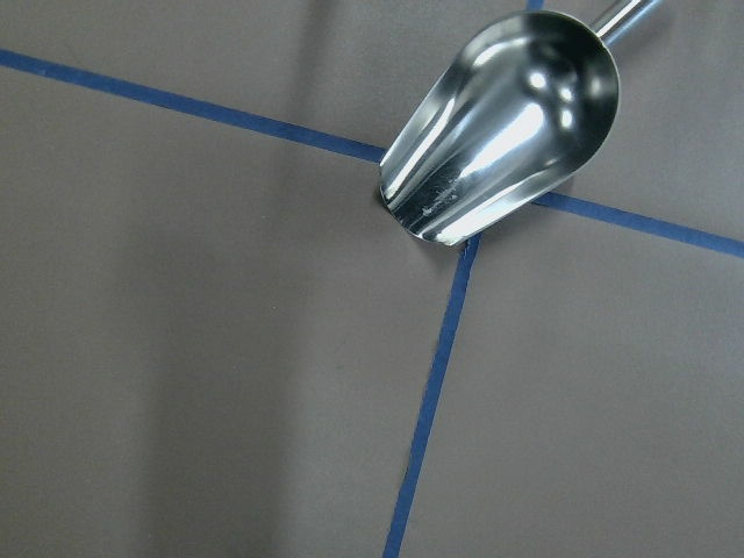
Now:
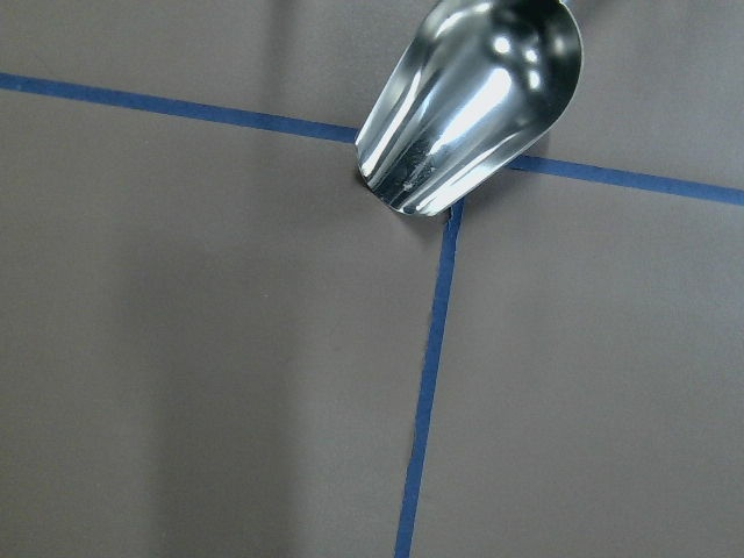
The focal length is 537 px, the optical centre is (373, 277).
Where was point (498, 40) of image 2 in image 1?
[534, 75]
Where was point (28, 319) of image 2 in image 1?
[32, 308]
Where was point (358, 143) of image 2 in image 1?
[383, 163]
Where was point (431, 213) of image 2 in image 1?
[449, 242]
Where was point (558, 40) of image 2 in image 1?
[595, 81]
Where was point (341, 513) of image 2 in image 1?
[329, 531]
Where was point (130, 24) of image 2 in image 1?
[163, 19]
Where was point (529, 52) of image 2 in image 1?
[565, 91]
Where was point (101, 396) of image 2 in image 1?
[99, 393]
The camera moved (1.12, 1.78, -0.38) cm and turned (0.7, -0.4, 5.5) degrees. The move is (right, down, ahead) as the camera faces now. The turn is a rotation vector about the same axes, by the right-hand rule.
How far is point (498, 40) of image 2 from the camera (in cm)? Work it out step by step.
Same point in image 1: (534, 75)
Lens distortion: small
Without the rotation = (534, 75) rotated by (-0.7, 0.4, -5.5) degrees = (518, 67)
Parallax in y = 67 − 40 = 27 px
Pixels from centre = 67 − 277 = -210 px
Depth = (focal length × move down − pixels from centre × move ahead) ÷ parallax = (537 × 1.78 − (-210) × (-0.38)) ÷ 27 = (955.86 − 79.8) ÷ 27 = 876.06 ÷ 27 = 32.4 cm
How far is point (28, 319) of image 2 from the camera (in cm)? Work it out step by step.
Same point in image 1: (32, 308)
Lens distortion: small
Without the rotation = (32, 308) rotated by (-0.7, 0.4, -5.5) degrees = (42, 347)
Parallax in y = 347 − 319 = 28 px
Pixels from centre = 347 − 277 = 70 px
Depth = (focal length × move down − pixels from centre × move ahead) ÷ parallax = (537 × 1.78 − 70 × (-0.38)) ÷ 28 = (955.86 − (-26.6)) ÷ 28 = 982.46 ÷ 28 = 35.1 cm
